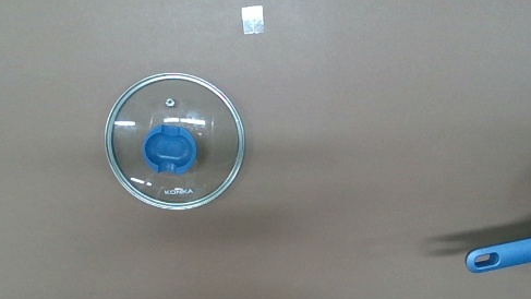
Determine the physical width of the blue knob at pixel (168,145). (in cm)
6.1cm.

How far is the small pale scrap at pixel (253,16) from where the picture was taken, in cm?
49.8cm.

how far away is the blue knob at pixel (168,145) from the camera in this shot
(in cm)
47.3cm.

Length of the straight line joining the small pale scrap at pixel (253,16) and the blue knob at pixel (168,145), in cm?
18.3cm.

